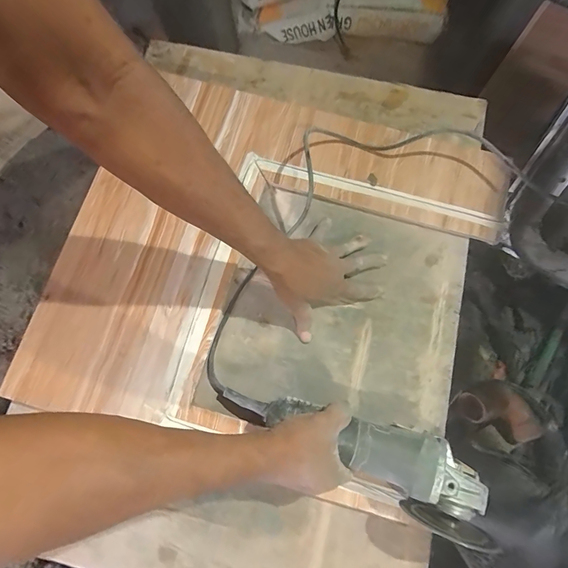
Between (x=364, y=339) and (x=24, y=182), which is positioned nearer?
(x=364, y=339)

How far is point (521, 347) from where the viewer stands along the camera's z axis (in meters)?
0.92

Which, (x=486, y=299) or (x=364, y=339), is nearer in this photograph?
(x=364, y=339)

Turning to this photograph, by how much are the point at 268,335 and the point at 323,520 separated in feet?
0.80

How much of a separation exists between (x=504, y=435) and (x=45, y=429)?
849mm

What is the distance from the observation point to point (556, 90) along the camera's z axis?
75.5cm

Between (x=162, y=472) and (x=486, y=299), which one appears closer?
(x=162, y=472)

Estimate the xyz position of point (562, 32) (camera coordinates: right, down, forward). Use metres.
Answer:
(0.558, -0.504, 0.691)

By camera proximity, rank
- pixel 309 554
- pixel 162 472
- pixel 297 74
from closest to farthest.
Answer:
pixel 162 472, pixel 309 554, pixel 297 74

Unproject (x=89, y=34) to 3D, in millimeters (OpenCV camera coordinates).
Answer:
(-124, -159, 228)

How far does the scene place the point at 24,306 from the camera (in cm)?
90.9

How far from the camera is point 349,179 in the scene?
54.3cm

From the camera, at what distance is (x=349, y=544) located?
45.1 cm

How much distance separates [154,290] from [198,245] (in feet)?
0.29

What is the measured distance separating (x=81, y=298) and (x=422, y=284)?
0.49m

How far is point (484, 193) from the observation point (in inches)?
21.63

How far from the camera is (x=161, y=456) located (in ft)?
1.00

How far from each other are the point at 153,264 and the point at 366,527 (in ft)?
1.48

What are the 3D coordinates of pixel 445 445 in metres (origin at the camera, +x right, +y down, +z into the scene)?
(0.180, 0.179, 0.394)

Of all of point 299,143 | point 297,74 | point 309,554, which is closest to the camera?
point 309,554

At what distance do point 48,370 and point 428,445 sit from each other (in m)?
0.50

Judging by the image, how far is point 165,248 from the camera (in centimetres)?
53.0

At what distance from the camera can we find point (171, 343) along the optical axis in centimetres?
50.2
